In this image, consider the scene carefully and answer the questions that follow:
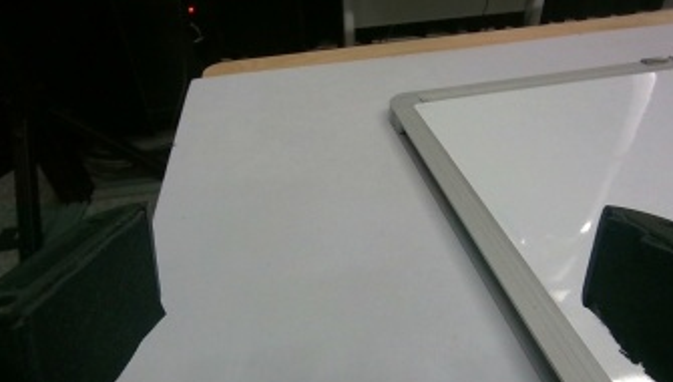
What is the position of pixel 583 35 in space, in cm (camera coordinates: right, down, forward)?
(25.9, -16.3, 46.2)

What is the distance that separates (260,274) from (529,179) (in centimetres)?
16.1

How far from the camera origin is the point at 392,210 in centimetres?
25.5

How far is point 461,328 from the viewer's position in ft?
0.62

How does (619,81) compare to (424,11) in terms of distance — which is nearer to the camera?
(619,81)

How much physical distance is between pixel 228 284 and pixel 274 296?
0.087 ft

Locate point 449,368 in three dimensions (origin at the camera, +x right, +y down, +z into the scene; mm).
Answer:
(45, 72, 174)

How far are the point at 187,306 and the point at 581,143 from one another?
253 mm

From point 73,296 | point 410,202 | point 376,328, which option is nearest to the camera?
point 73,296

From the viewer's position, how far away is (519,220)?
0.23 metres

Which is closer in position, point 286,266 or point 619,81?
point 286,266

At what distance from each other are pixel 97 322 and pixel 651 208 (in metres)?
0.26

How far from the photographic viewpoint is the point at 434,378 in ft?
0.56

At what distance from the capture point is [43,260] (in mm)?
65

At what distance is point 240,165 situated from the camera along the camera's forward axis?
30.5 cm

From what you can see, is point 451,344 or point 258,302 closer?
point 451,344

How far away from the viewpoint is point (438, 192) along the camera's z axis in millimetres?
265

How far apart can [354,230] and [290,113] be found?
0.15 m

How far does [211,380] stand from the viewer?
17.7cm

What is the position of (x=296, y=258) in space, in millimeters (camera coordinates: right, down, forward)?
(-21, 36, 230)

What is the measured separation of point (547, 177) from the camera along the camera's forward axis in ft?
0.83

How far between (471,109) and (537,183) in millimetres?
93

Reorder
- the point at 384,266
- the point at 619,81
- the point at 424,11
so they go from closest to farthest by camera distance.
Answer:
1. the point at 384,266
2. the point at 619,81
3. the point at 424,11
